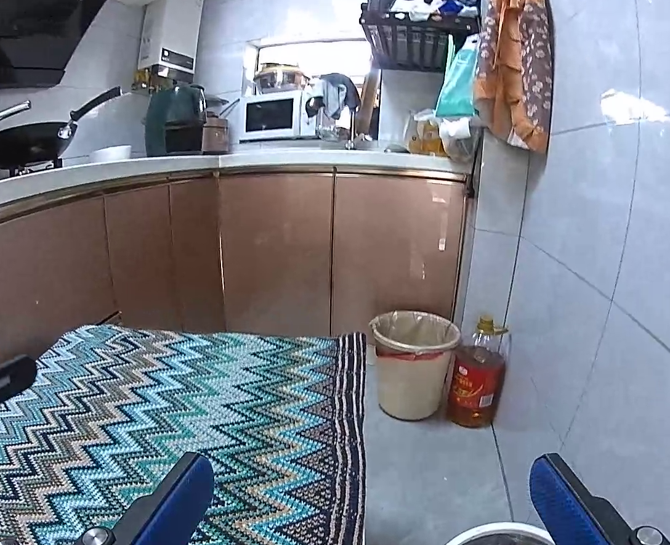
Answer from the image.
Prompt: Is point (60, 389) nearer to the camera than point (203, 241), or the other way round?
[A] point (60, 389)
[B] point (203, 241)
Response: [A] point (60, 389)

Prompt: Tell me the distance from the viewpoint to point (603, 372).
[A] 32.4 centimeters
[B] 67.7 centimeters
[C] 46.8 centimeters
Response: [C] 46.8 centimeters

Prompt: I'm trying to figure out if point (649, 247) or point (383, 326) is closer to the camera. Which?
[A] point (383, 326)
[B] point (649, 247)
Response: [B] point (649, 247)

